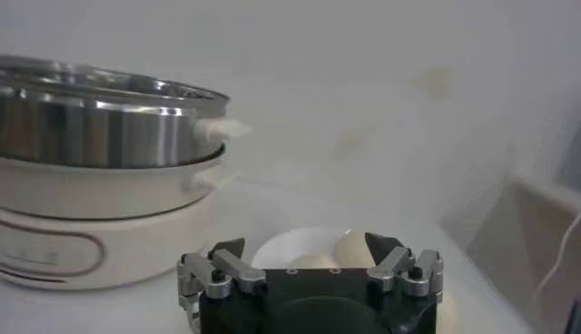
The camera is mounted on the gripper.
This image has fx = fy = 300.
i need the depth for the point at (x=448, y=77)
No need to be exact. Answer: About 677 millimetres.
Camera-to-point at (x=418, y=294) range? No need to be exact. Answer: About 151 millimetres.
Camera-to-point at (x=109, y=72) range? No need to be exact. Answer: About 511 millimetres.
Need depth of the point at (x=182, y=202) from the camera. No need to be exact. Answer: About 354 millimetres.
